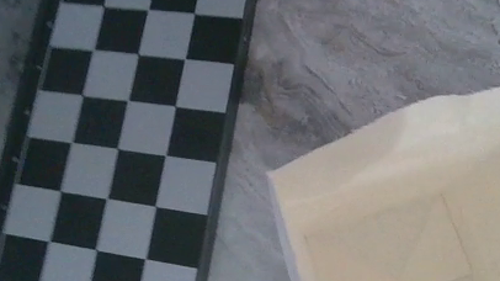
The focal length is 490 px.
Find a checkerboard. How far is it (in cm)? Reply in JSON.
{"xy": [128, 149], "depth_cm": 37.9}
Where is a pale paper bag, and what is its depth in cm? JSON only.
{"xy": [485, 236], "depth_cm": 35.1}
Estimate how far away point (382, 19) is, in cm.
41.1
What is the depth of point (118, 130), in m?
0.383
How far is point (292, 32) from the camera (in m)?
0.421
